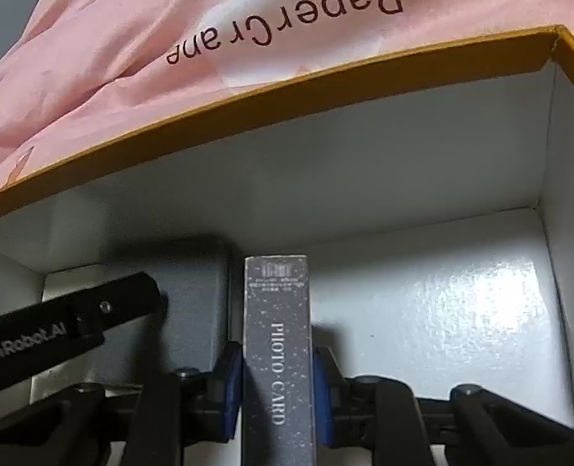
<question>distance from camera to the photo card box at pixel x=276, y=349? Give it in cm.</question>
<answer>13.8 centimeters</answer>
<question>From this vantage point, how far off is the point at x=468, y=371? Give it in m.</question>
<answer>0.192 meters</answer>
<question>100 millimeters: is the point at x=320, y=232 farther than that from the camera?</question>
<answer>yes</answer>
